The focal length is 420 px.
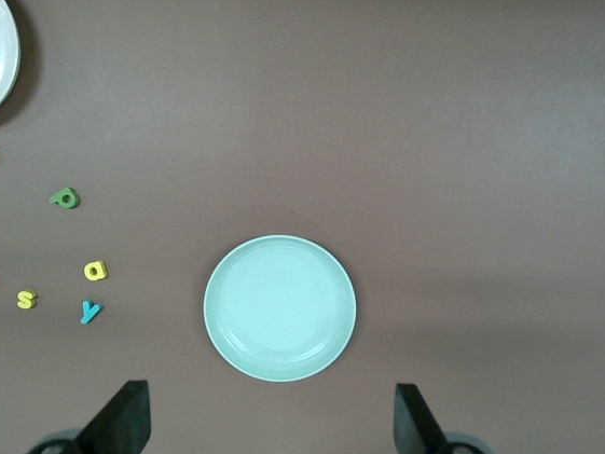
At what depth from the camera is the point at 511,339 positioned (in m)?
0.562

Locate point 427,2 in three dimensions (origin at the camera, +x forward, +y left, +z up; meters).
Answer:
(0.514, -0.153, 0.274)

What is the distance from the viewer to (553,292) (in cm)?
55.3

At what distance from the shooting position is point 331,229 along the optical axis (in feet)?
1.802

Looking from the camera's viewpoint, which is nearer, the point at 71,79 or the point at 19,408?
the point at 71,79

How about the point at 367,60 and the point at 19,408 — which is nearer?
the point at 367,60

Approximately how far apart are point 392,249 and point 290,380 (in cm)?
22.2

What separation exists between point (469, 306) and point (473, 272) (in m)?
0.048

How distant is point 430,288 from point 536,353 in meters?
0.176

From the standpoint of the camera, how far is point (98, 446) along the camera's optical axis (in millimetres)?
111

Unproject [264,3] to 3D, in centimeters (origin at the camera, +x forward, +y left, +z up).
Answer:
(51.7, 4.6, 27.3)

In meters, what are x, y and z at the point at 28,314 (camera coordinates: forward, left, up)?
(0.573, 0.381, -0.122)

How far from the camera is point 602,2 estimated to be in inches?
20.16

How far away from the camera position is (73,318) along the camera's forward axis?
573 millimetres

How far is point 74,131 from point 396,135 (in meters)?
0.413

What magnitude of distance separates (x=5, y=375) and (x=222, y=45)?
54.8 centimetres

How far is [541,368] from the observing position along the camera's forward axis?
0.566 metres

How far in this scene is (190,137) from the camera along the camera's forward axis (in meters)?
0.539

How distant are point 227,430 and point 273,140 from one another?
41.2 cm

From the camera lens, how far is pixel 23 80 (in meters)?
0.533
